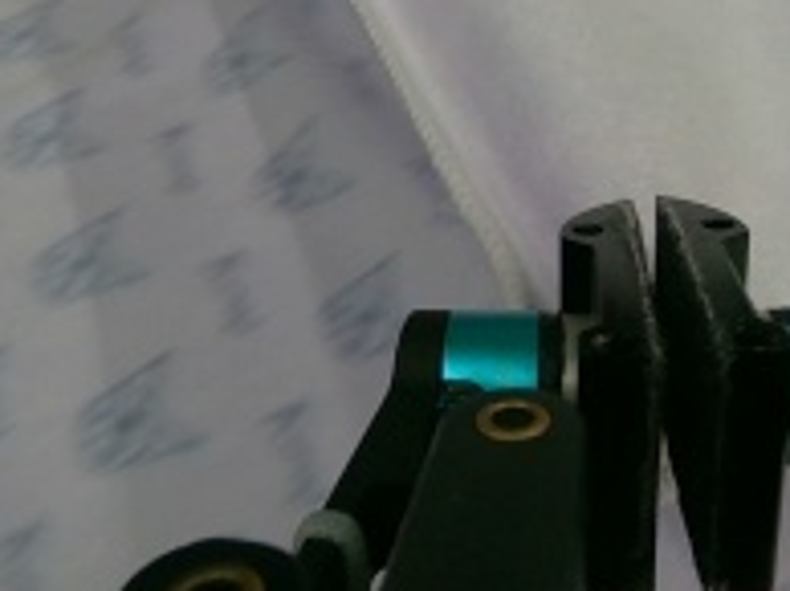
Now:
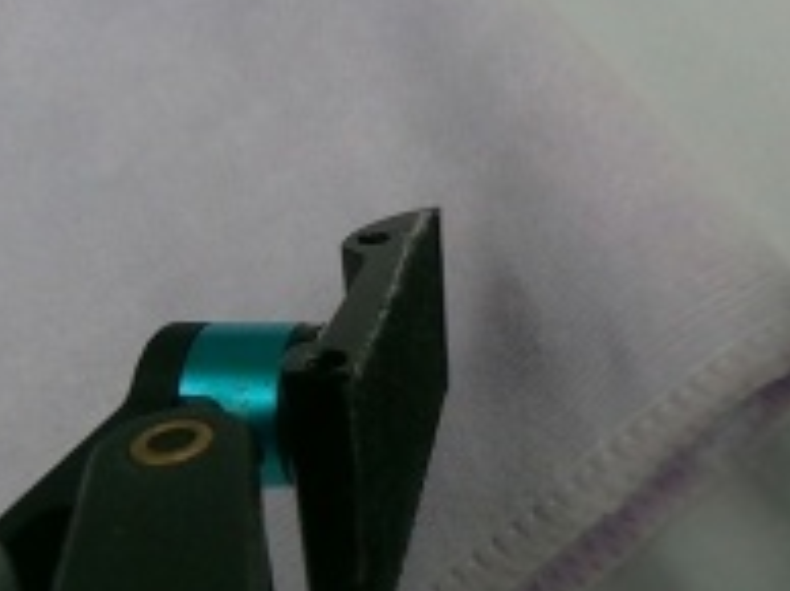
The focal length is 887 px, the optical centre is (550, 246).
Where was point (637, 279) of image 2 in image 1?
out of view
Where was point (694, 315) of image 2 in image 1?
out of view
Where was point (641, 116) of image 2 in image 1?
out of view
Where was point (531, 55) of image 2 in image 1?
out of view
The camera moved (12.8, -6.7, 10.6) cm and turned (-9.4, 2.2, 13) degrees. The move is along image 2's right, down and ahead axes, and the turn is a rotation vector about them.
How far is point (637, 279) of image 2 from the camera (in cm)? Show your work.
Match in image 1: out of view, so can't triangulate
Estimated depth ≈ 10.0 cm
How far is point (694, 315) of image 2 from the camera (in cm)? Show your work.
Match in image 1: out of view, so can't triangulate
Estimated depth ≈ 9.6 cm
